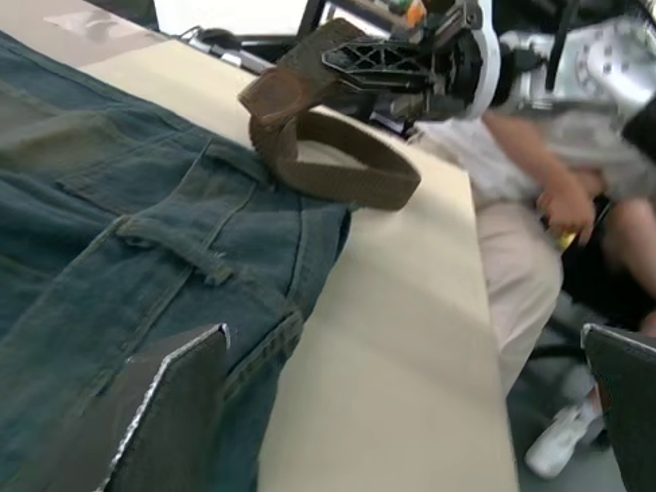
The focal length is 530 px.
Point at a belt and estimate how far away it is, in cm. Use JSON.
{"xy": [282, 95], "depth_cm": 35.1}
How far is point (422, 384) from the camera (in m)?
0.305
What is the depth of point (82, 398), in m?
0.186
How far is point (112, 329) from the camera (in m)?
0.215
